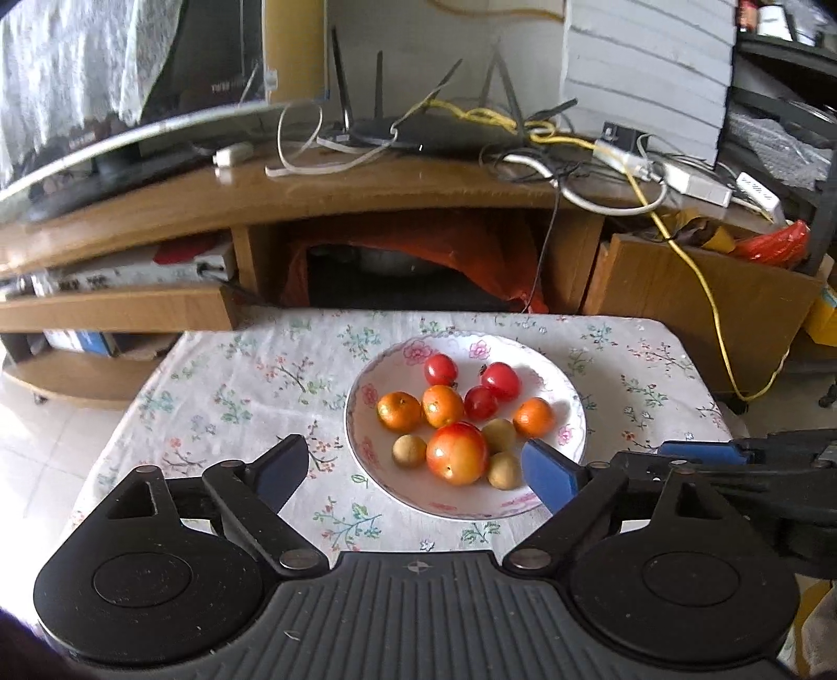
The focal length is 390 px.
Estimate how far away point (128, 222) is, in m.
0.345
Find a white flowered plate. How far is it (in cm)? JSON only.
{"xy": [567, 403], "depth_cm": 30.1}
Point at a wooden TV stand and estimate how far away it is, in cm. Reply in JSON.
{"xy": [314, 194], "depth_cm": 35.5}
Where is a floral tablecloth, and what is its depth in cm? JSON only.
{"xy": [234, 396], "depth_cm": 33.3}
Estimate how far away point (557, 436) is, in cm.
29.1
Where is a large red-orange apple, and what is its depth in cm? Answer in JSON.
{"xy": [456, 454], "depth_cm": 25.1}
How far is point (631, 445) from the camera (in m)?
0.297
